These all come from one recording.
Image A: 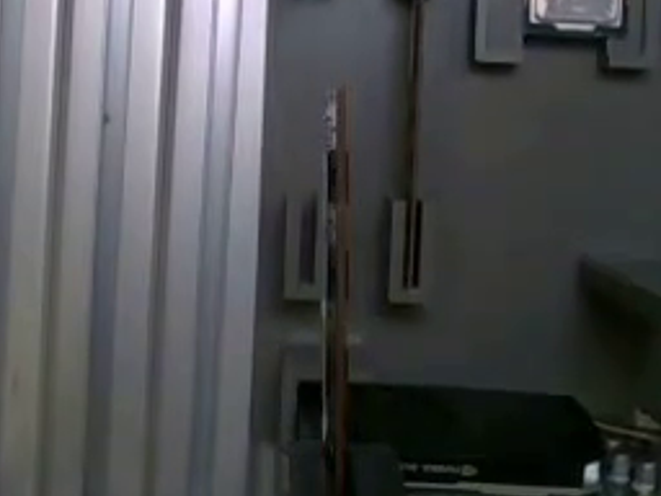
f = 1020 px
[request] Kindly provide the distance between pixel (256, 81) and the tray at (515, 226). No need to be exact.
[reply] around 107 mm
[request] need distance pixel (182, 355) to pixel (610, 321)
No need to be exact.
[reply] around 156 mm
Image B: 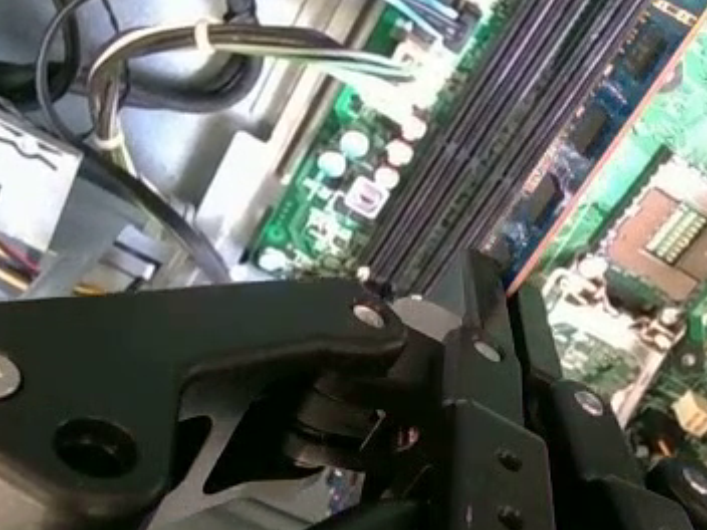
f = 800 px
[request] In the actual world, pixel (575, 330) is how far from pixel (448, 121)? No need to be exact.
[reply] around 90 mm
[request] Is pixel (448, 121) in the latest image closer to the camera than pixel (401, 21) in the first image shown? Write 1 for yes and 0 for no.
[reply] 1
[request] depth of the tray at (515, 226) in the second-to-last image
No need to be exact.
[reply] around 374 mm
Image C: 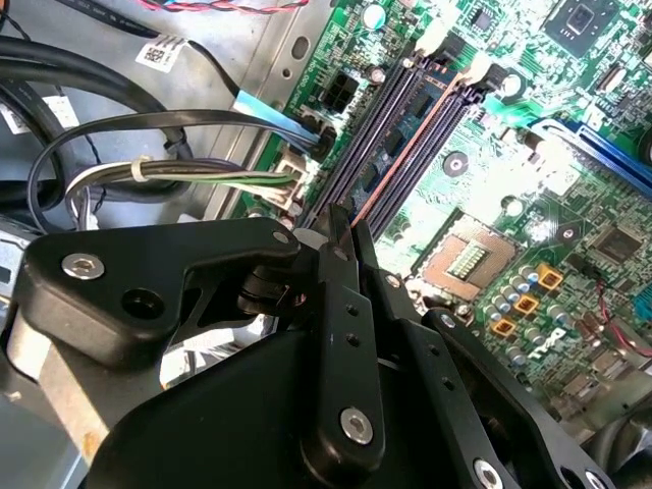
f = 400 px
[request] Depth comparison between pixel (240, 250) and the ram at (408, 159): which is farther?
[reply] the ram at (408, 159)
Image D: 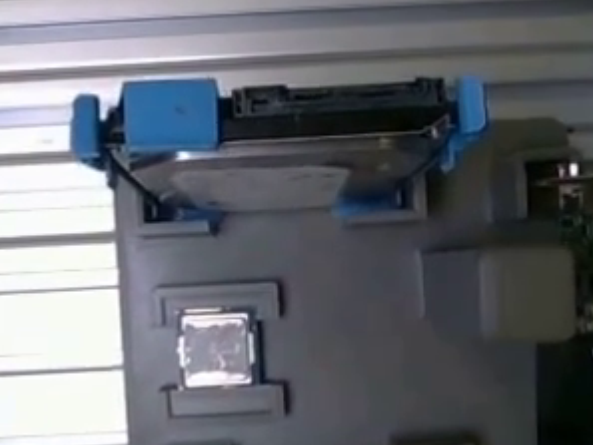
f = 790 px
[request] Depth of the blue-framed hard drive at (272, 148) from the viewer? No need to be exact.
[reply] around 230 mm
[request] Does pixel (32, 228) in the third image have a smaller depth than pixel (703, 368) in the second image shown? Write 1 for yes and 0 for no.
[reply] 1
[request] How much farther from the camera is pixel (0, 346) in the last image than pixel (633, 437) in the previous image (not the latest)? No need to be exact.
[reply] 177 mm
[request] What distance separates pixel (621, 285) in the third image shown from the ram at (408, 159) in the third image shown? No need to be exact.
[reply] around 151 mm
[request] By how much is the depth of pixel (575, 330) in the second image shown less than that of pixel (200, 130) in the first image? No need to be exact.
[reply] 91 mm
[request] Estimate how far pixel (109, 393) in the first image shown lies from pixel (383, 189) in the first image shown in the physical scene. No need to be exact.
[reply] around 126 mm
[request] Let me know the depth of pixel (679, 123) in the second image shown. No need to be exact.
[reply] around 240 mm
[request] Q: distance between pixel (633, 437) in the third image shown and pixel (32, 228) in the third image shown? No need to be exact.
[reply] around 282 mm
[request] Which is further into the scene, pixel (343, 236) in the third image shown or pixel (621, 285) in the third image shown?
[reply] pixel (621, 285) in the third image shown
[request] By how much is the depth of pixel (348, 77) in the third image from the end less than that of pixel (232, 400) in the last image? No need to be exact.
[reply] 156 mm
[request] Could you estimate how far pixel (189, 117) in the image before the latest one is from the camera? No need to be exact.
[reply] around 137 mm
